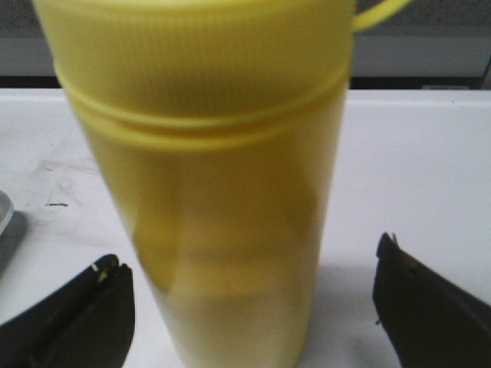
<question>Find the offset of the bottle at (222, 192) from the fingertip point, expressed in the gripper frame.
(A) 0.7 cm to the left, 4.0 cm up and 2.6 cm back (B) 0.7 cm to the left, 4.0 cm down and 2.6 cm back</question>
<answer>A</answer>
